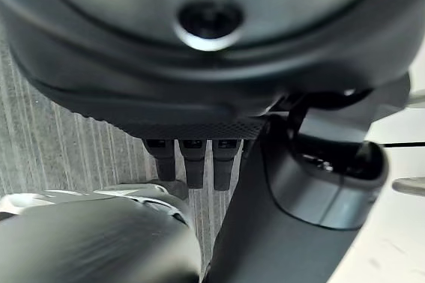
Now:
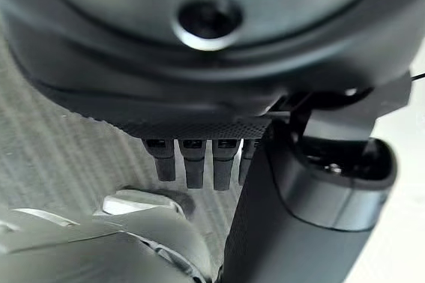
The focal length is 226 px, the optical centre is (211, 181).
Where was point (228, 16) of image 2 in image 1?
on the gripper
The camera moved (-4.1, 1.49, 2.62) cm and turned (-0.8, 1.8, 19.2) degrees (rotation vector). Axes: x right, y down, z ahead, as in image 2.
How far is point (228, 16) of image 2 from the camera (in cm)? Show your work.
Same point in image 1: it moves with the camera, so can't triangulate
Depth by eye ~ 4.2 cm
